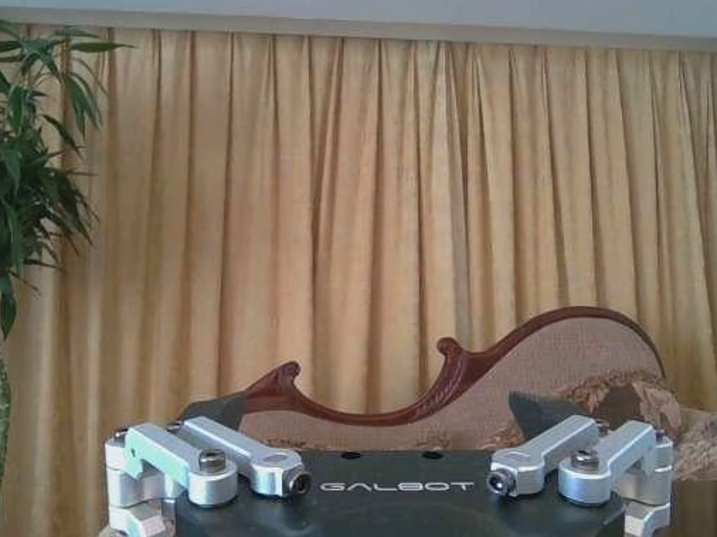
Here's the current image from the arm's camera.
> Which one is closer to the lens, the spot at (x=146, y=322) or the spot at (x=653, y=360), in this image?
the spot at (x=653, y=360)
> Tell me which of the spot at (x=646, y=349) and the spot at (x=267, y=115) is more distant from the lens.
the spot at (x=267, y=115)
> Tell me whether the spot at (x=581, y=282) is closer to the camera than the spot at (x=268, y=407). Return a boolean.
false
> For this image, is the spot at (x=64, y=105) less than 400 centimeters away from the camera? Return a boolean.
true
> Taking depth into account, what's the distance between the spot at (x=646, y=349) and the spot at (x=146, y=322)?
200 centimeters
